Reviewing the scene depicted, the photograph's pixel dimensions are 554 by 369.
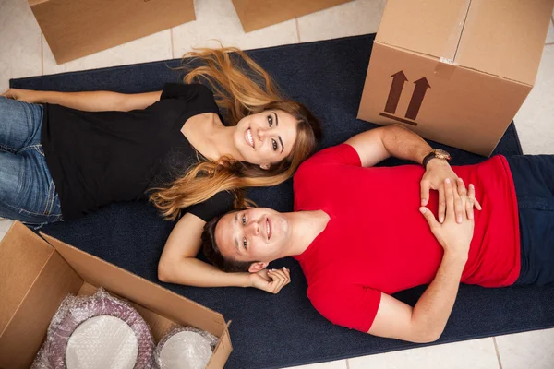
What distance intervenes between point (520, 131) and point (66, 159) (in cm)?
187

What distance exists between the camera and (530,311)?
209 centimetres

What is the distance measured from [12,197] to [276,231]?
0.96 metres

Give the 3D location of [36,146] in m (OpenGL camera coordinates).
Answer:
(-0.89, 0.14, -2.03)

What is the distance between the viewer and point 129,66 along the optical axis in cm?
254

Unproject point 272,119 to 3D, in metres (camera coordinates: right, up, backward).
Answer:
(-0.02, 0.24, -1.98)

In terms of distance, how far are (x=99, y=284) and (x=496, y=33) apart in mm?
1631

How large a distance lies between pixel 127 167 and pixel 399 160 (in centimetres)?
110

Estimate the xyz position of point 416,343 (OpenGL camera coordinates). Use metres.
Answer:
(0.53, -0.60, -2.07)

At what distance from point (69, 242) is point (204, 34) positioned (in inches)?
44.6

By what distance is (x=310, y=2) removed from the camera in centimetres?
254

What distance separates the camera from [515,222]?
182 centimetres

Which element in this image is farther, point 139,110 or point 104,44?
point 104,44

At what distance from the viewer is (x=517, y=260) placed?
1.83 meters

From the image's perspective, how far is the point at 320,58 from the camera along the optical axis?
2529mm

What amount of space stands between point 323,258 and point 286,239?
0.15 meters

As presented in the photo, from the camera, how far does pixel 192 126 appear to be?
6.72 feet

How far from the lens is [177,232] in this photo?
6.61 feet

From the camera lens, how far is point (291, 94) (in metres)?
2.46

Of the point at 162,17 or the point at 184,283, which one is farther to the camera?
the point at 162,17

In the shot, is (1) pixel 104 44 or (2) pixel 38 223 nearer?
(2) pixel 38 223
